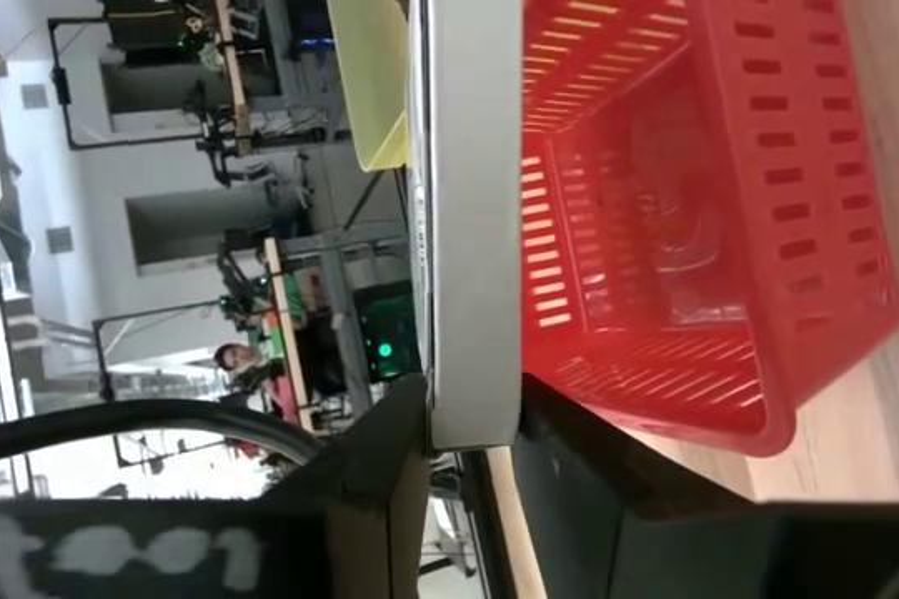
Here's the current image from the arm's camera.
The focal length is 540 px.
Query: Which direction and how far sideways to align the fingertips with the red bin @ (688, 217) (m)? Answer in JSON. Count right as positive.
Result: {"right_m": 0.075}
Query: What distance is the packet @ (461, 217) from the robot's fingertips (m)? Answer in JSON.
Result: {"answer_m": 0.043}
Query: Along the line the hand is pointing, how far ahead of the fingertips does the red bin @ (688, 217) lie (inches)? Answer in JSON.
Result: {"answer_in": 3.1}
